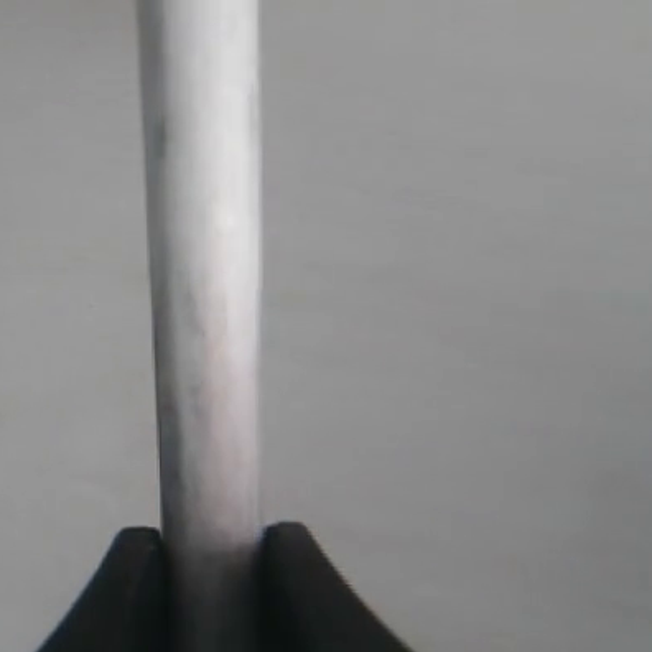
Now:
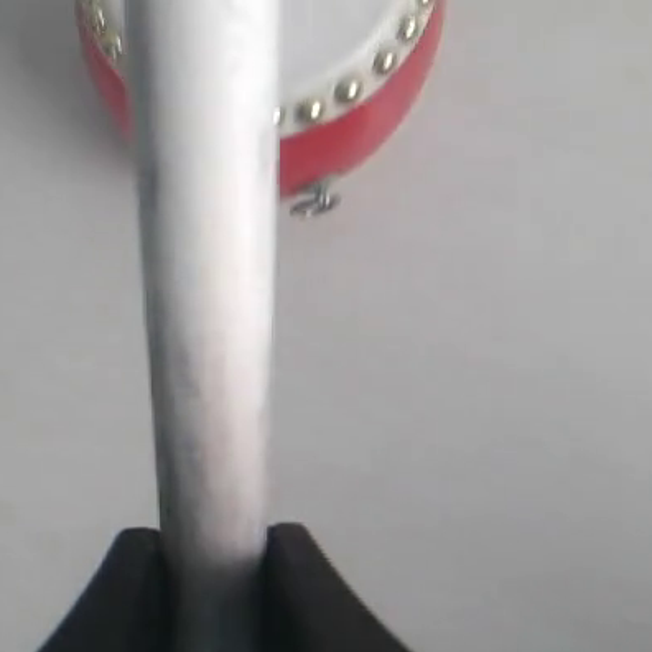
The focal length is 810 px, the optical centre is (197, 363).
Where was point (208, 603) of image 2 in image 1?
moved
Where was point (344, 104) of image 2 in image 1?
out of view
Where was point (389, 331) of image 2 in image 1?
[395, 63]
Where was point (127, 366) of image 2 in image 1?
[40, 179]
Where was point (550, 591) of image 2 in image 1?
out of view
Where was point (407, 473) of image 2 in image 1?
[442, 261]
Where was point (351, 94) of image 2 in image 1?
out of view
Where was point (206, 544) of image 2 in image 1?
moved
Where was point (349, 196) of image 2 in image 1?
out of view
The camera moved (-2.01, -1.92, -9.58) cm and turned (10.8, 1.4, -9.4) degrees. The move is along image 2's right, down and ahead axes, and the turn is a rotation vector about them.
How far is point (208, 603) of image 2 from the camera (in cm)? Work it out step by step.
Same point in image 1: it moved, so can't triangulate
Depth ≈ 10.3 cm
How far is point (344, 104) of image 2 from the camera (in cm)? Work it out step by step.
Same point in image 1: out of view, so can't triangulate
Depth ≈ 26.8 cm
